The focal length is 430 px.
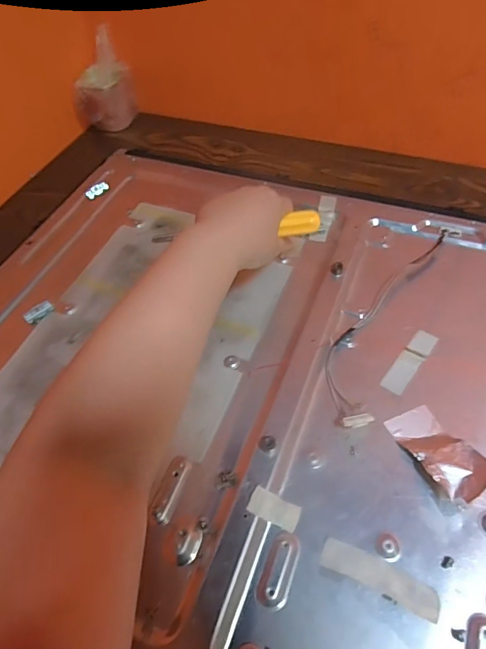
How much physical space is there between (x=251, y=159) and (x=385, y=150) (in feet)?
0.597

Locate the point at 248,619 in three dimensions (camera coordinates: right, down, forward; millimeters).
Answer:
(4, 189, 279)

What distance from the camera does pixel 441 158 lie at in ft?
1.885

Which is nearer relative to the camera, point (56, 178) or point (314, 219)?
point (314, 219)

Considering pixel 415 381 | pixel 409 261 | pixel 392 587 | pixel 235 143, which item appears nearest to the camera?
pixel 392 587

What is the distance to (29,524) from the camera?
0.600 ft

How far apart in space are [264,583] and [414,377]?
20.3 centimetres

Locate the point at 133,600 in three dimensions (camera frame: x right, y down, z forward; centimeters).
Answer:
(-5.3, 13.5, 21.3)

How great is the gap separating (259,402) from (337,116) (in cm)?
41.7

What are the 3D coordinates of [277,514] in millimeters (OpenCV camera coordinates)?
(24, 137, 312)

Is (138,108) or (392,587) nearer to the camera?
(392,587)

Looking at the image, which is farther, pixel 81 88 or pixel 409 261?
pixel 81 88

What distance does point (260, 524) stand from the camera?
308 mm

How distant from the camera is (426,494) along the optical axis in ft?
1.049

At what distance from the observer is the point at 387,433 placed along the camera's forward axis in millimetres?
346

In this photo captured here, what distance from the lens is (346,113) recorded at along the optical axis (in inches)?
22.47

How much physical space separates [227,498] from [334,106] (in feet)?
1.646

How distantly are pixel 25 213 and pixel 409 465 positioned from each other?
50.5cm

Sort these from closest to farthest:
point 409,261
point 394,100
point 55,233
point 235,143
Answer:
point 409,261 → point 55,233 → point 394,100 → point 235,143

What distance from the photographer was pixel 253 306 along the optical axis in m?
0.430

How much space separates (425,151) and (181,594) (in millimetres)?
572

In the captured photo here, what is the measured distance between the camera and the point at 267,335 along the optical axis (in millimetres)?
409

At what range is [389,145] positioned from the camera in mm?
583
